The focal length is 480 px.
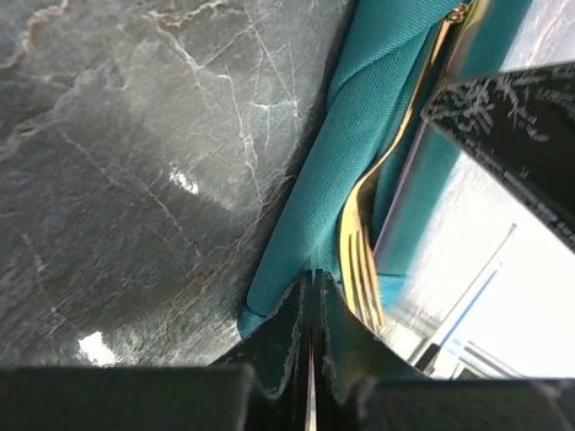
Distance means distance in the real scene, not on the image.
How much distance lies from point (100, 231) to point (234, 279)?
5.1 centimetres

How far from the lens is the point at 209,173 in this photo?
0.344 feet

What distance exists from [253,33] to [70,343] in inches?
2.80

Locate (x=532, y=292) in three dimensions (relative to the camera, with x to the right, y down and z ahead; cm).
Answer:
(34.6, 10.9, 65.4)

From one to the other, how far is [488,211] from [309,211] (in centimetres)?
31.5

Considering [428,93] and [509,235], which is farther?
[509,235]

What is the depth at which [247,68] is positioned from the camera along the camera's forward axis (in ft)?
0.323

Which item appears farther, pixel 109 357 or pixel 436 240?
pixel 436 240

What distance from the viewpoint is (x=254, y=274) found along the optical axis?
0.142 meters

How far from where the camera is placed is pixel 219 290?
131mm

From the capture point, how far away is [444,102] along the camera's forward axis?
14.2cm

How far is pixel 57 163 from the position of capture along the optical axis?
3.02 inches

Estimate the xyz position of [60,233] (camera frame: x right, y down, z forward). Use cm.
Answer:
(-3.8, 0.3, 8.4)

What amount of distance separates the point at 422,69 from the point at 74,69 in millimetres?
99

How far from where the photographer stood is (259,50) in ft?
0.323

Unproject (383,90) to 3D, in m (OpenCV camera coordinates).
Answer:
(0.025, -0.032, 0.122)

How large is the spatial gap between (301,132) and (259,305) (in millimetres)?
51

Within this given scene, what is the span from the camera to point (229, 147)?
106 mm

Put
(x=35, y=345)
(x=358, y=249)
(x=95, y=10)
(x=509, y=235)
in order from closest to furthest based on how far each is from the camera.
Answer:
(x=95, y=10) < (x=35, y=345) < (x=358, y=249) < (x=509, y=235)

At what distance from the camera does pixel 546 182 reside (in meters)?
0.124

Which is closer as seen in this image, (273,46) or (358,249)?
(273,46)

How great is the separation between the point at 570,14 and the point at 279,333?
0.990 ft

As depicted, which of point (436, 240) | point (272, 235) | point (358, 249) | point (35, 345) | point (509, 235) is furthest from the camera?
point (509, 235)
